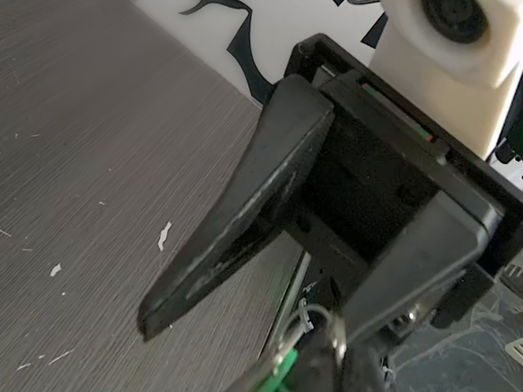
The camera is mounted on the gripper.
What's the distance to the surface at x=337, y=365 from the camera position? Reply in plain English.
The surface at x=337, y=365 lies at roughly 9 cm from the camera.
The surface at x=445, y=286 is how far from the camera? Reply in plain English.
From where the picture was taken, the surface at x=445, y=286 is about 14 cm away.
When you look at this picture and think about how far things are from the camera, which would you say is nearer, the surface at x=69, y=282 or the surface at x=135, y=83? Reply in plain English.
Of the surface at x=135, y=83 and the surface at x=69, y=282, the one nearer the lens is the surface at x=69, y=282.
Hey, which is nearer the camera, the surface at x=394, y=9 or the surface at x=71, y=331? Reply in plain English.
Weighing the surface at x=394, y=9 against the surface at x=71, y=331 for camera distance, the nearer is the surface at x=394, y=9.
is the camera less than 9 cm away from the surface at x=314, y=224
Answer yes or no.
no
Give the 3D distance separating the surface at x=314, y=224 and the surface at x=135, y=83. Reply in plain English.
The direct distance between the surface at x=314, y=224 and the surface at x=135, y=83 works out to 54 cm.
